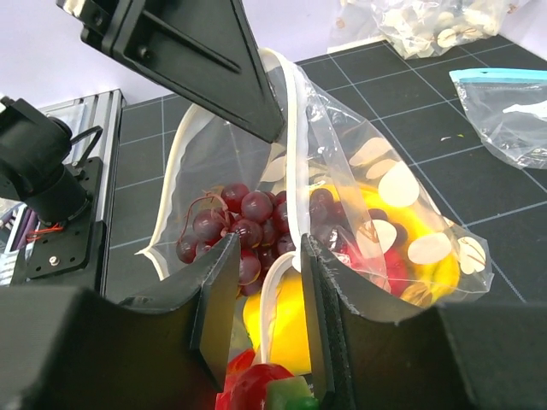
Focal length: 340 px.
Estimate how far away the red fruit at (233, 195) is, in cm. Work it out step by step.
Actual size ≈ 1.7 cm
Endpoints: (228, 208), (238, 184)
Size in pixels = √((238 − 228)² + (208 − 184)²) = 26 px
Depth = focal length × actual size ÷ size in pixels = 340 × 1.7 ÷ 26 = 22.2 cm
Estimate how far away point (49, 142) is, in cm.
35.8
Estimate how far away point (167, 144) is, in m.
0.52
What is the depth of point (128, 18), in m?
0.14
